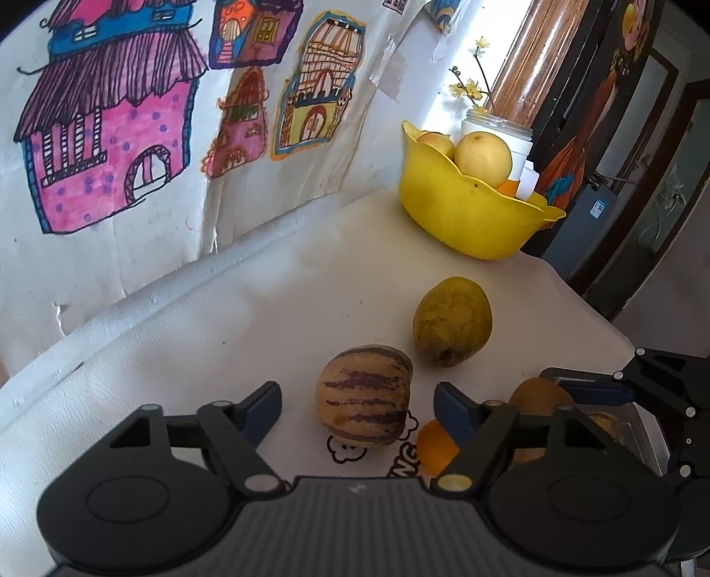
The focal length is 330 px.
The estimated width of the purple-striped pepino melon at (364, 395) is 4.2 cm.
